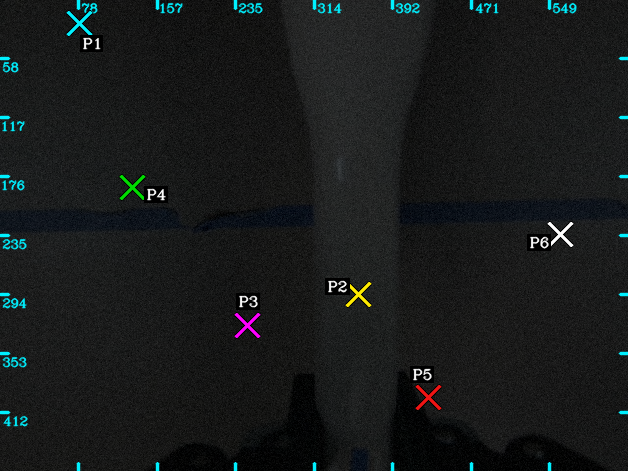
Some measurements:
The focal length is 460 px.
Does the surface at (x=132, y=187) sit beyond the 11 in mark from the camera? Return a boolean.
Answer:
False
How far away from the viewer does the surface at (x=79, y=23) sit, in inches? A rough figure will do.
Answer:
6
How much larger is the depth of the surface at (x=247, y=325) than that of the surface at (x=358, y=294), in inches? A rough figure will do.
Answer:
3
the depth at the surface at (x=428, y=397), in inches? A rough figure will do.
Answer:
10
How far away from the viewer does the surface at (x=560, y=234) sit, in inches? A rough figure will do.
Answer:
8
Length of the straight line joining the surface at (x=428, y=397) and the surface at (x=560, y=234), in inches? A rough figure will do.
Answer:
4
